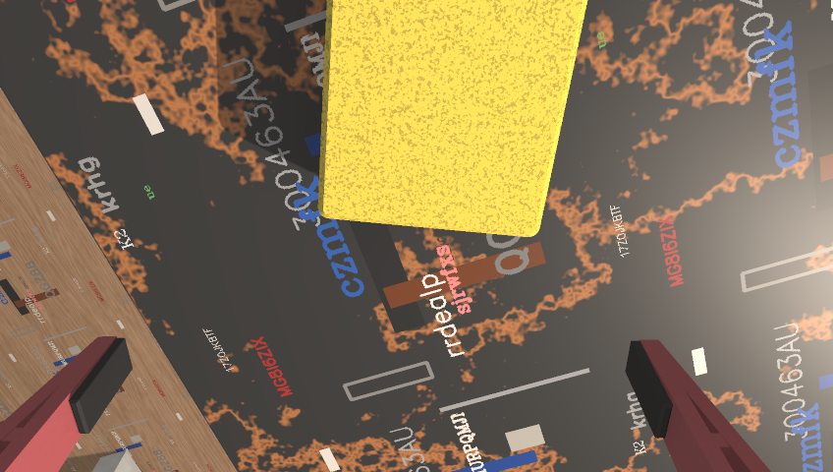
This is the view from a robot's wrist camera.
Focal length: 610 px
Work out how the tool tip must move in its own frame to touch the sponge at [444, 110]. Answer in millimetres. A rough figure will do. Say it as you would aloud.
Right: sixteen millimetres; up: twenty-nine millimetres; forward: eighty-two millimetres.
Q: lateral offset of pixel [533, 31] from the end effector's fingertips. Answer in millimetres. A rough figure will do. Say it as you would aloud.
Right: forty-one millimetres.
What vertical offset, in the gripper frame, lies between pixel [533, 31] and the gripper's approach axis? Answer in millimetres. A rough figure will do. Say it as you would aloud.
Up: fifty-two millimetres.
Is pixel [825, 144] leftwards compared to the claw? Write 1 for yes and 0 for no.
0
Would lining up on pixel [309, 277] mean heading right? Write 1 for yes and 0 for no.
0
